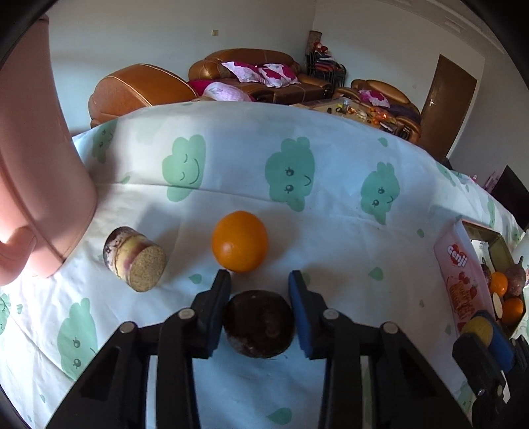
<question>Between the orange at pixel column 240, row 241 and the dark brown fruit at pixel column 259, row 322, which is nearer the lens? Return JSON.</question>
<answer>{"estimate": "dark brown fruit"}</answer>
